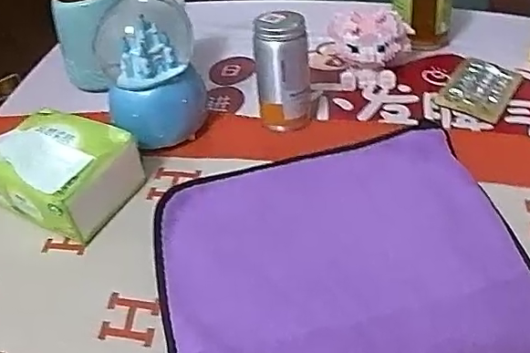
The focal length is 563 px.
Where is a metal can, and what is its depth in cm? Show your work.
Location: (282, 82)
Edge pixels: (255, 73), (310, 67)
Size in the image = √((310 − 255)² + (73 − 67)²) = 55 px
Physical size ≈ 5.3 cm
Distance from the camera = focal length × physical size ÷ size in the image = 563 × 5.3 ÷ 55 = 54.3 cm
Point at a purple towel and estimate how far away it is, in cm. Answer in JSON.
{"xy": [351, 301], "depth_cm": 41.8}
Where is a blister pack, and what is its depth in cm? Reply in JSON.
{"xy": [478, 91], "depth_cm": 58.5}
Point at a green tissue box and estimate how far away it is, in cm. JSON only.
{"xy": [63, 174], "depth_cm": 43.6}
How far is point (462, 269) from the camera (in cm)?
43.3
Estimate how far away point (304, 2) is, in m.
0.749
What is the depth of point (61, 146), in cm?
45.5
